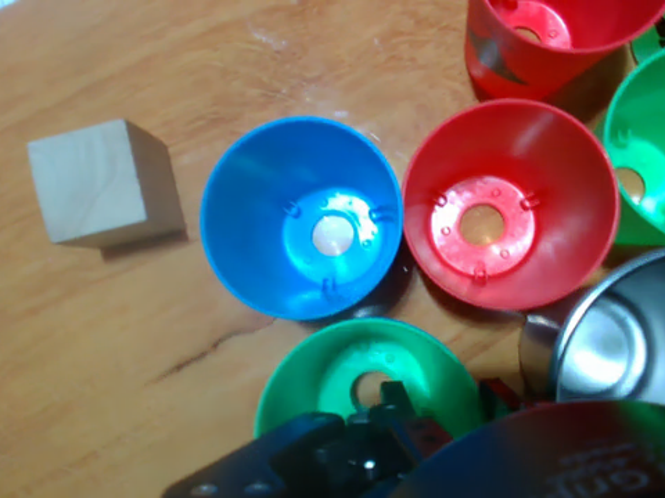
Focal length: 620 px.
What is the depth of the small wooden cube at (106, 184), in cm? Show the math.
Real size ≈ 6.4 cm
Endpoints: (38, 200), (171, 170)
Size in the image = √((171 − 38)² + (200 − 170)²) = 136 px
Distance = focal length × real size / size in the image = 620 × 6.4 / 136 = 29.2 cm
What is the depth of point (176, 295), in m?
0.329
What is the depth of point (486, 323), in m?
0.316
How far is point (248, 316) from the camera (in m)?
0.325
